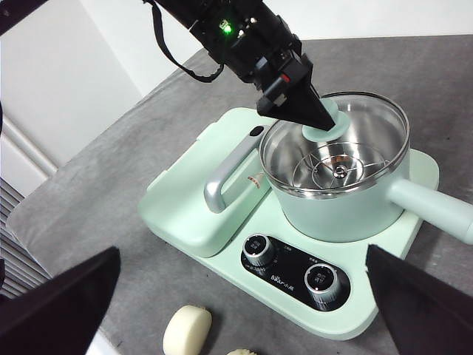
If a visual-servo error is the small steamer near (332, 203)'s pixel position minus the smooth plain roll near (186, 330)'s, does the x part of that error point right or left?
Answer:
Right
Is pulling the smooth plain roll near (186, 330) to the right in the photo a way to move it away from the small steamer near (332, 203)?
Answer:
No
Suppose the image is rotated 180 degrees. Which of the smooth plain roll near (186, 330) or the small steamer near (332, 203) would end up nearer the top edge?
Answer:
The smooth plain roll
